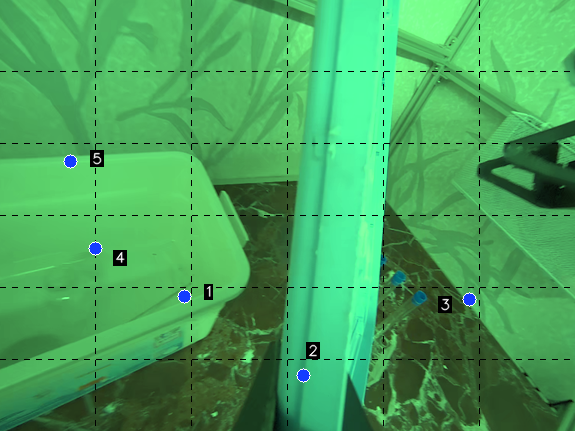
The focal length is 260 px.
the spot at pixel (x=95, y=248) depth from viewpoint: 0.431m
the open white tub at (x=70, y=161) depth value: 0.331m
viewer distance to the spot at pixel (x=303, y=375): 0.061m
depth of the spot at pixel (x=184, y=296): 0.440m
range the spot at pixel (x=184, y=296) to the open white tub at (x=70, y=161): 0.236m
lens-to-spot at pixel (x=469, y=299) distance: 0.691m
